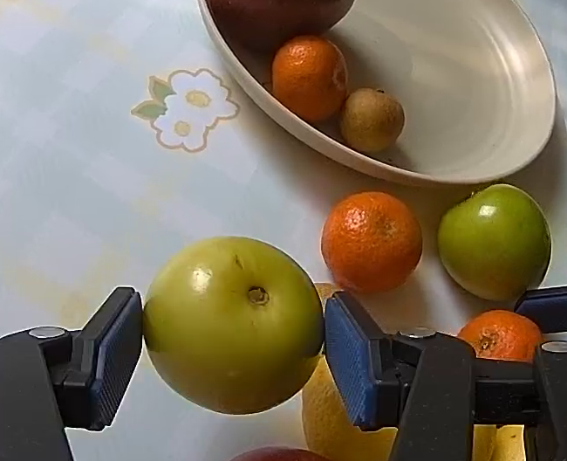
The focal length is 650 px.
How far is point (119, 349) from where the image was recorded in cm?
12.3

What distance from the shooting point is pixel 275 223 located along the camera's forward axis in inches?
10.00

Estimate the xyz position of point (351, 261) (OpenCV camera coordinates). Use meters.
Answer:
(0.024, 0.011, 0.233)

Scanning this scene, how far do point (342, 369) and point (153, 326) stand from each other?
0.048 metres

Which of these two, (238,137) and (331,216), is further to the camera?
(238,137)

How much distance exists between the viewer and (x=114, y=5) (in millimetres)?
279

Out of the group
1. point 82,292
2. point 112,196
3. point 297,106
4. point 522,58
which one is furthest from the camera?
point 522,58

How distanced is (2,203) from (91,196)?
0.108ft

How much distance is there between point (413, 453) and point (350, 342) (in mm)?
51

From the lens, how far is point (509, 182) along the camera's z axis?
311 mm

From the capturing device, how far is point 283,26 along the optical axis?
0.845 ft

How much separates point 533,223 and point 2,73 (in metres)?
0.220

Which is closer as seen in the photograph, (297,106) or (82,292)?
(82,292)

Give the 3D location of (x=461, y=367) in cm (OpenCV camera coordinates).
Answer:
(2.8, 2.2, 9.8)

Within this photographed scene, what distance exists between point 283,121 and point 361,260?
6.3 centimetres

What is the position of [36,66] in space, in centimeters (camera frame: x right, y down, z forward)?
(-10.1, -6.6, 24.8)

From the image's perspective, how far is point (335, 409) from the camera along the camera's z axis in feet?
0.613

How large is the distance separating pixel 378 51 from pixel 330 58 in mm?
69

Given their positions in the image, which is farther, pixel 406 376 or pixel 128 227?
pixel 128 227

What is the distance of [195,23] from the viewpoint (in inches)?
11.40

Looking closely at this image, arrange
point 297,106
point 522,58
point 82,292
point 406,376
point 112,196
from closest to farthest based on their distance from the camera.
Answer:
point 406,376 → point 82,292 → point 112,196 → point 297,106 → point 522,58

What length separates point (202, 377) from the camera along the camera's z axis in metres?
0.146

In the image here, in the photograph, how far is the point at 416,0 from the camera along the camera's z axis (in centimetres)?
34.9
